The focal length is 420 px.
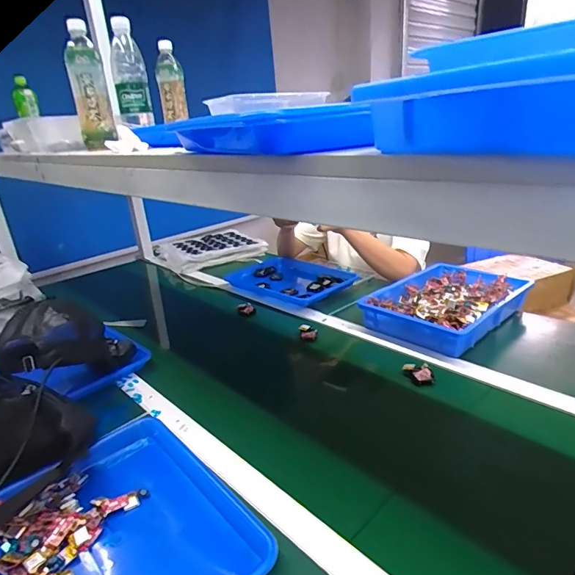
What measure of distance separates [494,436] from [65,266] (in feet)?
5.82

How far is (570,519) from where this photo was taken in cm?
102.7

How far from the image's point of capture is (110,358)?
808mm

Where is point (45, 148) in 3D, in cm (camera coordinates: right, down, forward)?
(-51.6, -29.5, 89.6)

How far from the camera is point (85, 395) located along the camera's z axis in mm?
737

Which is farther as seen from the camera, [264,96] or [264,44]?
[264,44]

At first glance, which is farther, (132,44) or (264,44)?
(264,44)

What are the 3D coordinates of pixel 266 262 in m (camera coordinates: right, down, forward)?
(-0.065, -0.075, 1.268)

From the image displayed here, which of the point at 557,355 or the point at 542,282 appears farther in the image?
the point at 542,282

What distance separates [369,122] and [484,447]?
1.21 m

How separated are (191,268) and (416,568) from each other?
1.02 m

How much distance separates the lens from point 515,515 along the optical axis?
3.676ft

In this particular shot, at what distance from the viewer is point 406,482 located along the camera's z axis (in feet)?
4.25

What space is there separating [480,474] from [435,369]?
68.9cm

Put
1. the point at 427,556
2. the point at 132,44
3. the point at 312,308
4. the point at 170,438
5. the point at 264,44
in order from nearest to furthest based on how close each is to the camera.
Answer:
the point at 427,556
the point at 170,438
the point at 132,44
the point at 312,308
the point at 264,44

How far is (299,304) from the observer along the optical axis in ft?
3.35

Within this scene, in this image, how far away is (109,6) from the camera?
3.868 feet

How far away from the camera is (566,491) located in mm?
1052

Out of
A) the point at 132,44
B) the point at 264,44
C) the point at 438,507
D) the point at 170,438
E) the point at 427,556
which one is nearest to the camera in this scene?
the point at 427,556

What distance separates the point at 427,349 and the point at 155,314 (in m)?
1.09

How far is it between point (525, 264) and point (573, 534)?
1567mm

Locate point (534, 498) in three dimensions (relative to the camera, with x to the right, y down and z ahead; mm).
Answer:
(657, 560, 1103)

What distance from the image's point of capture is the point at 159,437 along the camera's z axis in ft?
2.12
